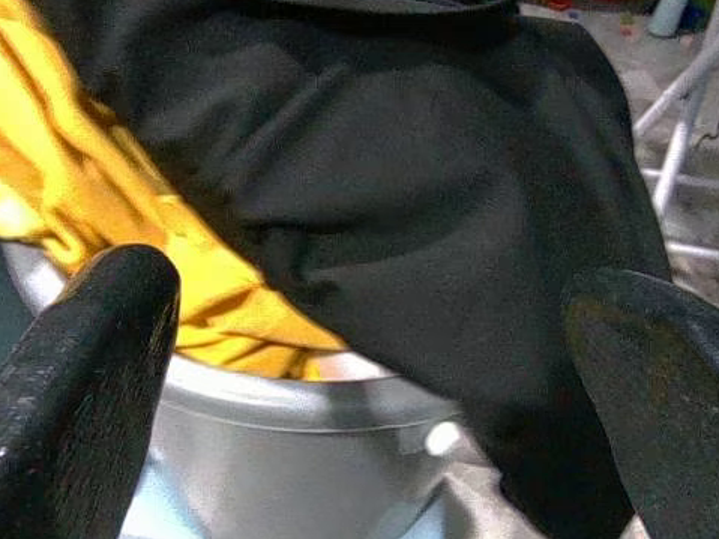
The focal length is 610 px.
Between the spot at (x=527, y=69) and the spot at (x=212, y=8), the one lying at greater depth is the spot at (x=527, y=69).
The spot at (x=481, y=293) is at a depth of 202 millimetres.
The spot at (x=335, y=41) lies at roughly 229 millimetres from the camera.
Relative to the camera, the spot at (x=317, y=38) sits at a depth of 228 millimetres.
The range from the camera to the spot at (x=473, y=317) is 202 millimetres.
